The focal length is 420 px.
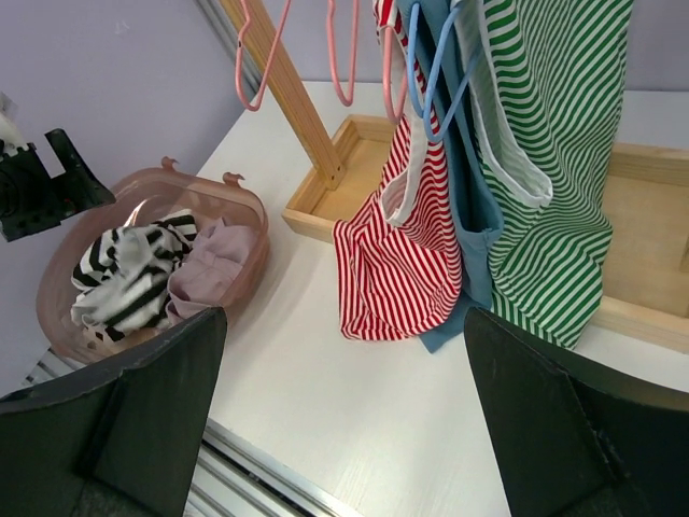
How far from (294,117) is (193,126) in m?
0.434

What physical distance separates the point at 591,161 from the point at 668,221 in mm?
150

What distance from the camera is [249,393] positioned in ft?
1.983

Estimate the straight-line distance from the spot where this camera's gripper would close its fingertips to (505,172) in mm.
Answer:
211

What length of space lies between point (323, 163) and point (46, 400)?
0.657 m

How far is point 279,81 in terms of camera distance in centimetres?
57.0

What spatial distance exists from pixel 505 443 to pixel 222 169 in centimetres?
88.6

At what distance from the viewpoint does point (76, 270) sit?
73.9 centimetres

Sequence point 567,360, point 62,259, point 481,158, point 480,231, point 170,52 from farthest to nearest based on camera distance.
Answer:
1. point 170,52
2. point 62,259
3. point 480,231
4. point 481,158
5. point 567,360

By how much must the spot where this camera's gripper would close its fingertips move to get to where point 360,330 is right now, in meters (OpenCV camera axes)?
(0.017, 0.071, 0.424)

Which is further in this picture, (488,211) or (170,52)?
(170,52)

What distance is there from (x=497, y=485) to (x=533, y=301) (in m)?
0.201

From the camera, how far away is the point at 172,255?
709 mm

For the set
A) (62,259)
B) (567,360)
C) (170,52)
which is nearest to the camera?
(567,360)

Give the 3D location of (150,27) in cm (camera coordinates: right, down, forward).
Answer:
(-38.5, -45.7, 80.8)

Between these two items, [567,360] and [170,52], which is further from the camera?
[170,52]

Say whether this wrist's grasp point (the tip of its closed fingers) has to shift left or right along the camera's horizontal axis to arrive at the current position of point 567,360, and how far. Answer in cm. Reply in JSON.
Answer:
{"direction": "right", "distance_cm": 5.2}

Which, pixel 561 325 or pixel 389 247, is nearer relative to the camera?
pixel 561 325

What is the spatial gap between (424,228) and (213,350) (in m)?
0.294

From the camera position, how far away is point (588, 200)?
0.420 m

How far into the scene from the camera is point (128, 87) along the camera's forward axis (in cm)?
80.5

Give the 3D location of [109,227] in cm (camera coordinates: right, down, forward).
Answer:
(-46.6, -6.9, 81.3)

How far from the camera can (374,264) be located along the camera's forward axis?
0.600 meters

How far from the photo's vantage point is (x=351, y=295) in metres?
0.611

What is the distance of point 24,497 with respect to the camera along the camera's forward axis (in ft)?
0.200

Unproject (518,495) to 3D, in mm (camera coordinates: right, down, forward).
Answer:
(43, 59, 105)

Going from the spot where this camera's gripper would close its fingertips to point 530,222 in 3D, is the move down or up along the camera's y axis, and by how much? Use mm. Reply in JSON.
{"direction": "up", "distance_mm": 52}
